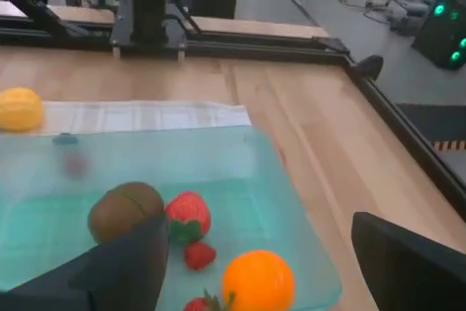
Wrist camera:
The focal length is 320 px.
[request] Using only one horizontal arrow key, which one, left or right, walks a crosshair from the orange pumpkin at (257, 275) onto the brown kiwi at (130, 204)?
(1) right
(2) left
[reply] (2) left
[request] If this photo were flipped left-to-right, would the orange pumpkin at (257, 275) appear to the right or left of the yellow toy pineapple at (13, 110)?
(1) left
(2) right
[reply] (1) left
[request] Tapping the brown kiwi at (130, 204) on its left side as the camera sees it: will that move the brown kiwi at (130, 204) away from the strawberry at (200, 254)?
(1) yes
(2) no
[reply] (2) no
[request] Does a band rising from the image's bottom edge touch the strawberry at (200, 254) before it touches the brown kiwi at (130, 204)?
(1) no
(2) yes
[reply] (2) yes
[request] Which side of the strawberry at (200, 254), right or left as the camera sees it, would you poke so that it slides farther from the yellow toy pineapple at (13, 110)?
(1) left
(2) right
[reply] (1) left
